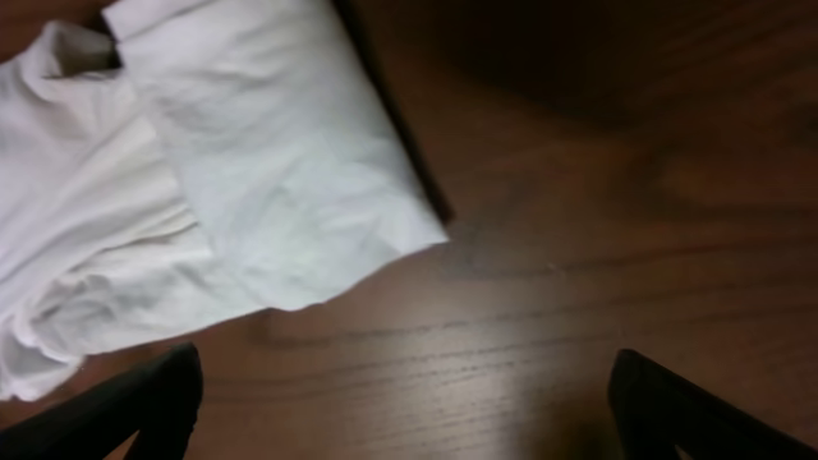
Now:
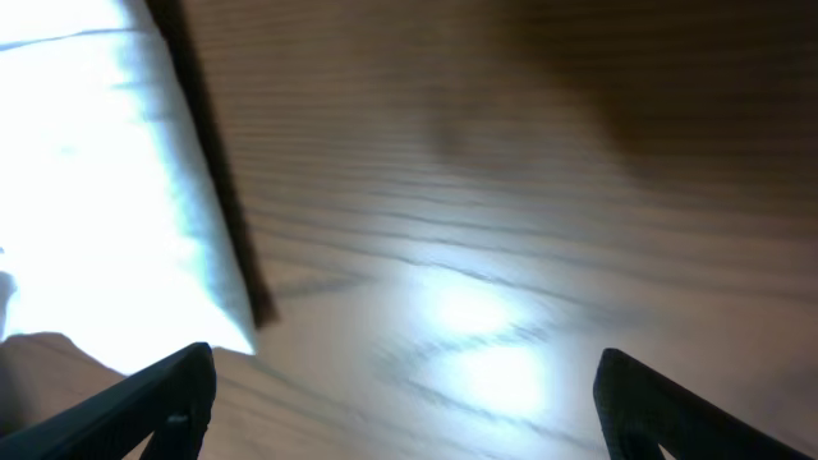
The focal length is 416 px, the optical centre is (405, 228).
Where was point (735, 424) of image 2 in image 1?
on the gripper
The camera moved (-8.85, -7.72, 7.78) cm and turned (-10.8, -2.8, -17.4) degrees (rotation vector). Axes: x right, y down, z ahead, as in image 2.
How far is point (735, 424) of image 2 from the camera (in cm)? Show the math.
In image 1: it moves with the camera, so can't triangulate
Depth by eye ≈ 6.3 cm
